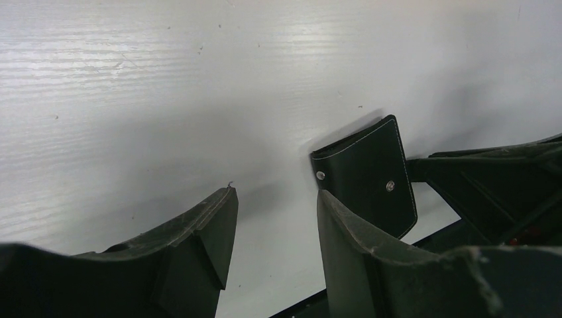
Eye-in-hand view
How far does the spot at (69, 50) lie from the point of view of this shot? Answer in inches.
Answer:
Somewhere near 5.3 inches.
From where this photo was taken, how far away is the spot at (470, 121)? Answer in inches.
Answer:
The camera is 11.6 inches from the spot at (470, 121).
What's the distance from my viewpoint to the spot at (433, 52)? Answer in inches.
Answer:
9.9 inches from the camera.
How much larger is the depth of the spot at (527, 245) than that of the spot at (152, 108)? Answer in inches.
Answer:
Around 1.5 inches deeper.
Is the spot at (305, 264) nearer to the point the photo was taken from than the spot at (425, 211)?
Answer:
Yes
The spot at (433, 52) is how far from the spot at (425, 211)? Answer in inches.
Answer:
Around 5.9 inches.
